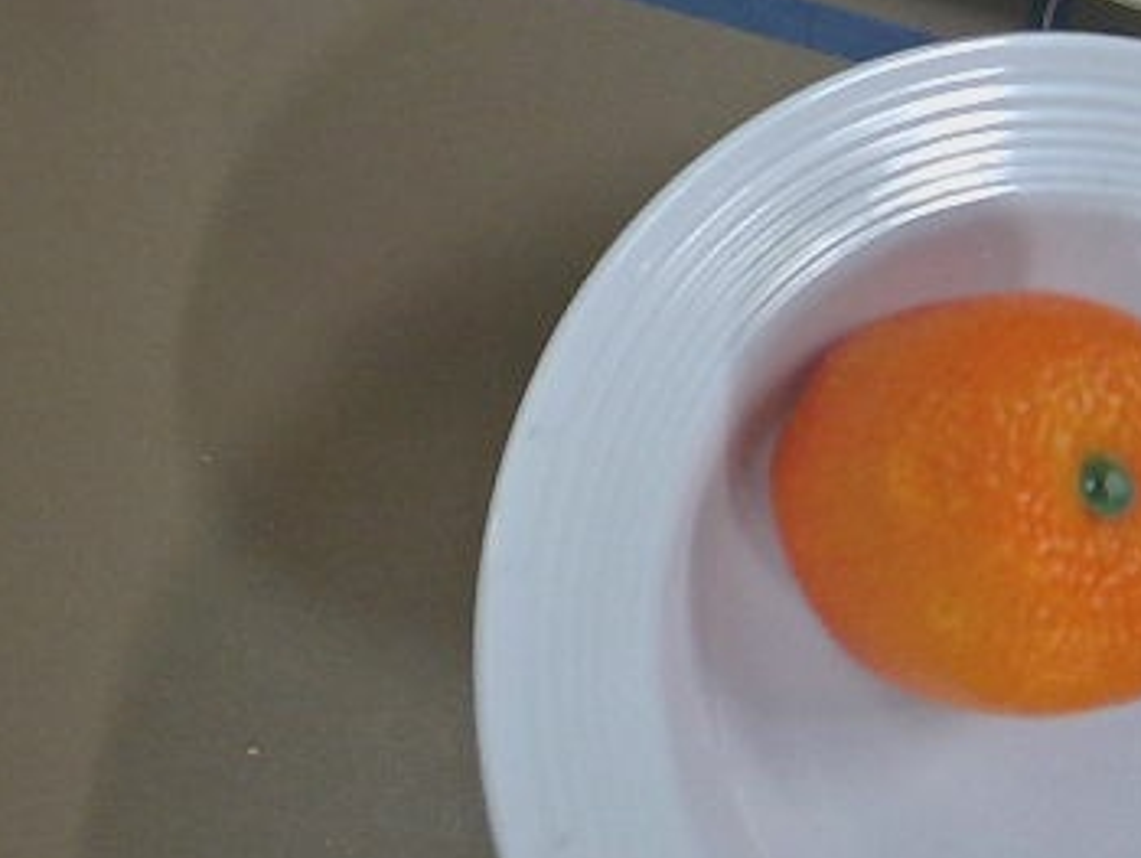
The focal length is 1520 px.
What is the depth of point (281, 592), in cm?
30.7
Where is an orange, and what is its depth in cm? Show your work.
Position in the image: (1012, 494)
Edges: (1013, 295), (1013, 709)
Apparent size = 709 − 295 = 414 px
Physical size ≈ 6.8 cm
Depth = focal length × physical size / apparent size = 1520 × 6.8 / 414 = 25.0 cm
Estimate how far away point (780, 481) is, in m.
0.264
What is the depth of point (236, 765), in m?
0.309
